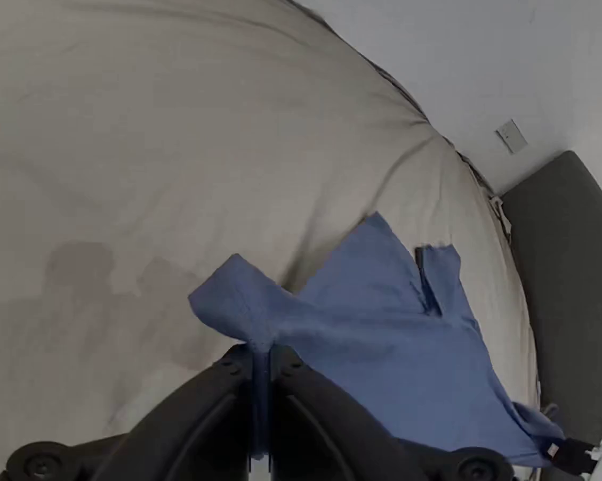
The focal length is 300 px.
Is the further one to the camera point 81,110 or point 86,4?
point 86,4

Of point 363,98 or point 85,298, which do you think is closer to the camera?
point 85,298

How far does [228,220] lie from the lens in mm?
306

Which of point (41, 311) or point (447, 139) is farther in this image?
point (447, 139)

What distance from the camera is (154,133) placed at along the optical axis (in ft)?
0.95

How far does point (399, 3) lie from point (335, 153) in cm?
82.0

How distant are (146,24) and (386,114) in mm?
656

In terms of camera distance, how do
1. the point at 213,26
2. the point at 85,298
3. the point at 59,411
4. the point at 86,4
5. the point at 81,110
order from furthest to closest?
1. the point at 213,26
2. the point at 86,4
3. the point at 81,110
4. the point at 85,298
5. the point at 59,411

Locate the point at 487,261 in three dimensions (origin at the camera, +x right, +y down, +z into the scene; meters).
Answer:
(0.568, 0.072, 0.821)

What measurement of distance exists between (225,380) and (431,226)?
0.64 m

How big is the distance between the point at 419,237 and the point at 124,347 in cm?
52.8

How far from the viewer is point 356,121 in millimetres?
633

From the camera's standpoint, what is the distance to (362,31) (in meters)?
0.94

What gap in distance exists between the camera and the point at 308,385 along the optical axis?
85 millimetres

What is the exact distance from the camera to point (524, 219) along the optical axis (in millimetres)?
1181

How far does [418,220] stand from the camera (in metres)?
0.60

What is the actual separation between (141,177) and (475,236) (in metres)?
0.90

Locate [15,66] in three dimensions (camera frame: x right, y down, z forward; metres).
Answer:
(-0.321, -0.195, 0.197)

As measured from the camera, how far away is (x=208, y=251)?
0.903 feet

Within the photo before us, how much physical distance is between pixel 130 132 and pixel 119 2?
12.89 inches

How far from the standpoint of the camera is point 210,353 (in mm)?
235

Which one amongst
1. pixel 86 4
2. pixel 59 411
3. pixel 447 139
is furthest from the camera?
pixel 447 139

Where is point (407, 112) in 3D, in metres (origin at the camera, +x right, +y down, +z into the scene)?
(0.393, -0.451, 0.988)
